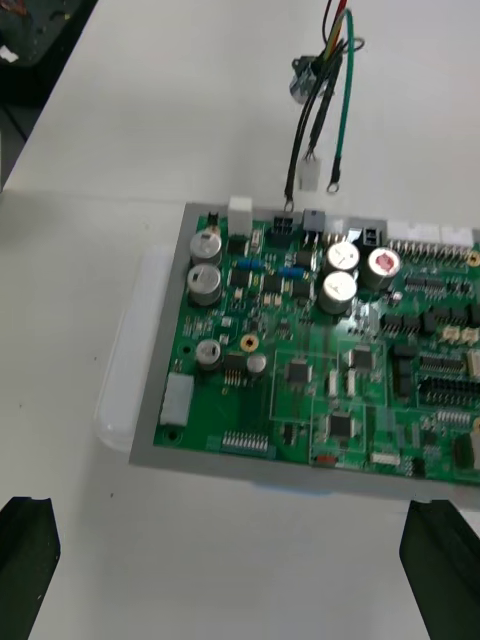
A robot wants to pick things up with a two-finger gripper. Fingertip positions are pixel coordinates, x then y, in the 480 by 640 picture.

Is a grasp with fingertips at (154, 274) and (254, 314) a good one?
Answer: Yes

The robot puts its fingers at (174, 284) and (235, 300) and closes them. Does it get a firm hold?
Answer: Yes

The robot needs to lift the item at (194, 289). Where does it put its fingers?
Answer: [[170, 296], [240, 283]]

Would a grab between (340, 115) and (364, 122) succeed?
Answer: No

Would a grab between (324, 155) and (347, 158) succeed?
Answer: Yes

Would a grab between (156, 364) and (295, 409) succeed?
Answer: No

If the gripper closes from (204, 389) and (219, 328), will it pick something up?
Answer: Yes

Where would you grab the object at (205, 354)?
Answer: [[165, 341], [302, 378]]

